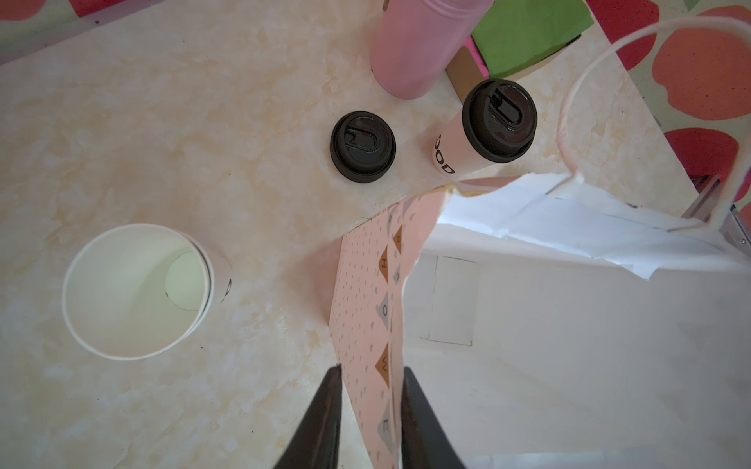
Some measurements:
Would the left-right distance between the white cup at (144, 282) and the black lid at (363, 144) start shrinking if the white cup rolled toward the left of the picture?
No.
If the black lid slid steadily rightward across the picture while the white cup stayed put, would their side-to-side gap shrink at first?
No.
